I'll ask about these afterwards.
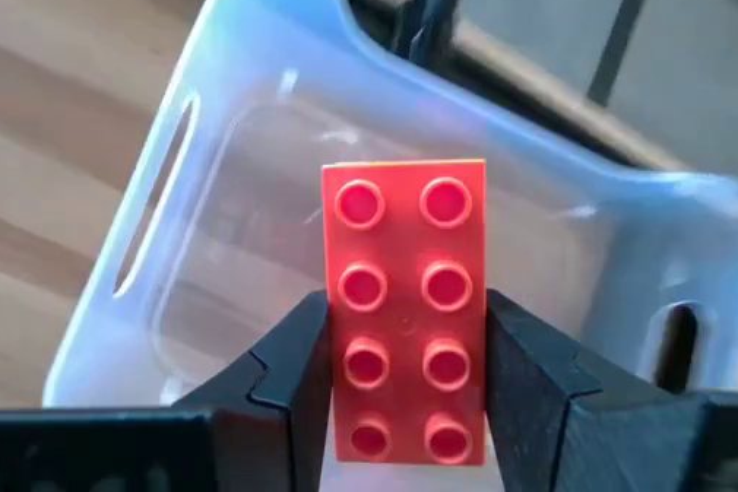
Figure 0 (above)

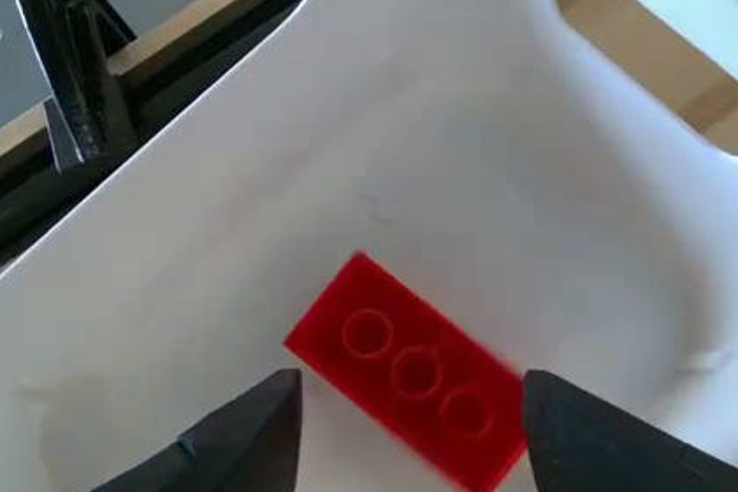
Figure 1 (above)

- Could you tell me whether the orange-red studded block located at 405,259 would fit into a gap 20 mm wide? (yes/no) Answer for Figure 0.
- No
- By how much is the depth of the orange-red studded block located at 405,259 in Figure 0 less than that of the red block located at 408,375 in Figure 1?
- 48 mm
